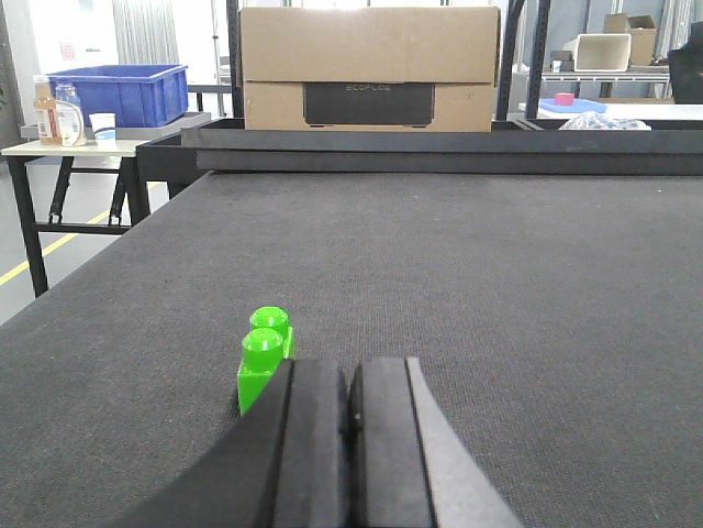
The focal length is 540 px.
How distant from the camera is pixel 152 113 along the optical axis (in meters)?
1.492

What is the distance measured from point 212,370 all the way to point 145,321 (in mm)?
109

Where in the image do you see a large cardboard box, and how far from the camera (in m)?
(369, 65), 0.951 m

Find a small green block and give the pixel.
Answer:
(264, 363)

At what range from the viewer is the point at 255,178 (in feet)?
3.245

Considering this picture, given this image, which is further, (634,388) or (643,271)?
(643,271)

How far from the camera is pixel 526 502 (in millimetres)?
290

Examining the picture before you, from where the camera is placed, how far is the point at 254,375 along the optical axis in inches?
13.25

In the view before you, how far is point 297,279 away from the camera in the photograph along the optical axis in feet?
1.858

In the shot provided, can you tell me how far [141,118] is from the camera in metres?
1.487

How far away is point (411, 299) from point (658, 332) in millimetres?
207

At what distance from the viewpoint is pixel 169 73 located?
1.617 m

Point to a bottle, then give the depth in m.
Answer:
(46, 109), 1.435 m

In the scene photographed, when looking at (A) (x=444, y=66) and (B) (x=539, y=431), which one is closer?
(B) (x=539, y=431)

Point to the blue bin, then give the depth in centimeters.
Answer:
[118, 95], 147.1 centimeters

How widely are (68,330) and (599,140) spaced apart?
2.972ft

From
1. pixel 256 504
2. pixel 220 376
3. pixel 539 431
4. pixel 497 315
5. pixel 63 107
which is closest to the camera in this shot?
pixel 256 504

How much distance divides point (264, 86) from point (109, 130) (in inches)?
24.89

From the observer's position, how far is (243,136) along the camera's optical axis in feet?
3.326

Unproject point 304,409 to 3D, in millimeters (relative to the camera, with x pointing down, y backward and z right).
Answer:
(28, -92, -6)

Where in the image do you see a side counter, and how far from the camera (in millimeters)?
(66, 147), 1417 millimeters

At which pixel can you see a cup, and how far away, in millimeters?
(103, 125), 1403 millimeters

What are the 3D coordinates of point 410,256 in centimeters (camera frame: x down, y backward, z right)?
(1.7, -62.5, 8.3)
